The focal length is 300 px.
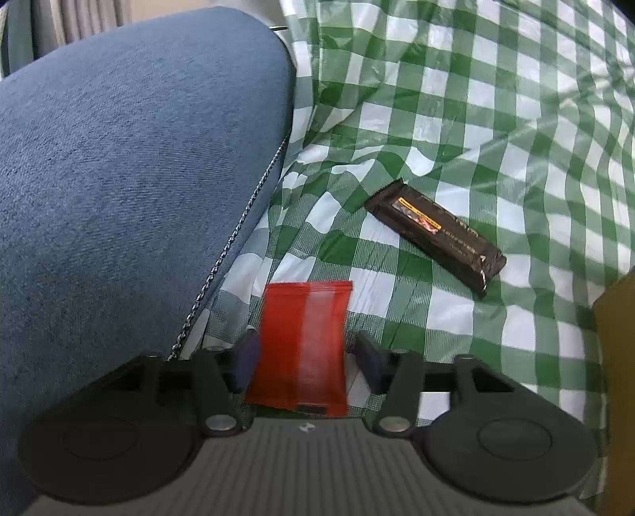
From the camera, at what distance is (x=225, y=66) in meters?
0.134

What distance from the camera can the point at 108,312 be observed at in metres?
0.079

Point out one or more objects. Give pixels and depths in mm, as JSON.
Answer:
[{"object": "red packet", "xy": [304, 345], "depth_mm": 154}, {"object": "green-and-white checked cloth", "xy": [496, 119], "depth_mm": 254}, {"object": "blue cushion", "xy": [131, 179], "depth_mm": 85}, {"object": "dark snack bar", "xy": [435, 234], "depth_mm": 206}]

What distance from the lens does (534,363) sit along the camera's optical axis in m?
0.157

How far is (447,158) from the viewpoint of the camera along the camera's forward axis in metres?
0.258

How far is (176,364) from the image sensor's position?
0.088 meters

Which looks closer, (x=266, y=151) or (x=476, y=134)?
(x=266, y=151)

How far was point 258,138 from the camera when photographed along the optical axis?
0.182 m

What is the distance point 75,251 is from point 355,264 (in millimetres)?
165

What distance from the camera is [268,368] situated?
14.7 centimetres

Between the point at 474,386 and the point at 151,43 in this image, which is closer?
the point at 474,386

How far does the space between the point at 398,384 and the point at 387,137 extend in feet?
0.924

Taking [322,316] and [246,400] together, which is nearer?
[246,400]

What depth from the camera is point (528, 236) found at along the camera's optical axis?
216mm

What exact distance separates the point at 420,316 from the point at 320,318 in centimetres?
6.7

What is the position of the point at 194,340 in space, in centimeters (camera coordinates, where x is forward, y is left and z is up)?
(14.0, 5.9, -3.8)

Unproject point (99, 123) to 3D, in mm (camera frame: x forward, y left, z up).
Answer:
(73, 72, 49)
